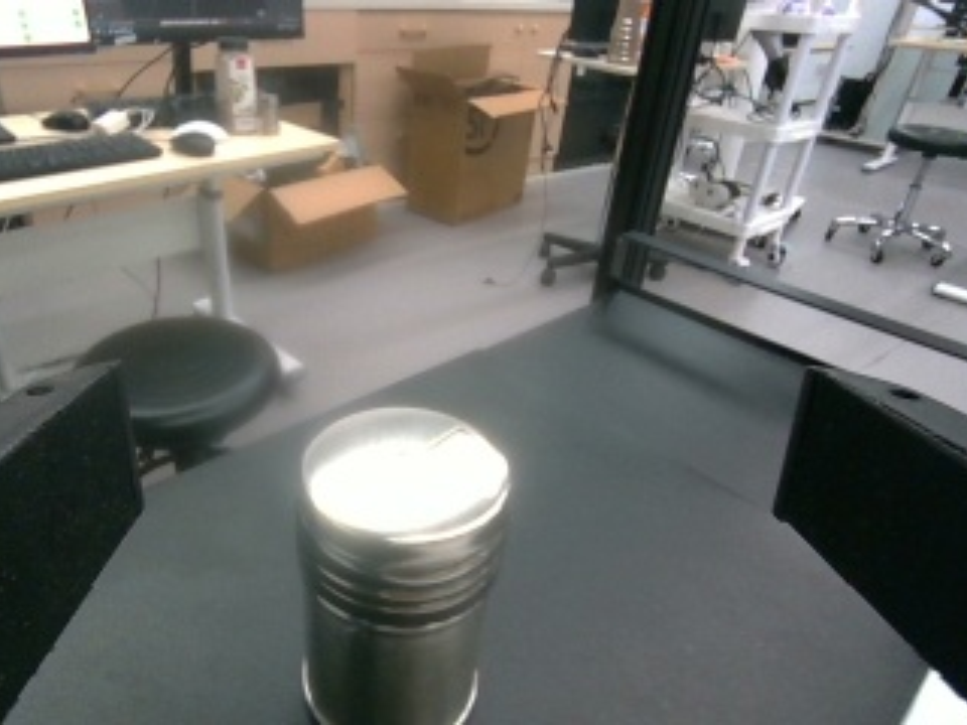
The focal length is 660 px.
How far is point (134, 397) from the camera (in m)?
0.92
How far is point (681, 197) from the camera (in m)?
2.61
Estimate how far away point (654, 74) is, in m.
1.24
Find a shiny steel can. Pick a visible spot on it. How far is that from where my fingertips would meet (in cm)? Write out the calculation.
Where the fingertips would meet: pixel (446, 407), depth ≈ 11.4 cm
Shiny steel can: pixel (400, 533), depth ≈ 11.1 cm
Ahead = object depth - fingertip depth = 11.1 - 11.4 = -0.3 cm
Right of the fingertips ≈ -0.8 cm
Down from the fingertips ≈ 2.1 cm
Distance = sqrt(ahead^2 + right^2 + down^2) = sqrt((-0.3)^2 + (-0.8)^2 + 2.1^2) = 2.3 cm
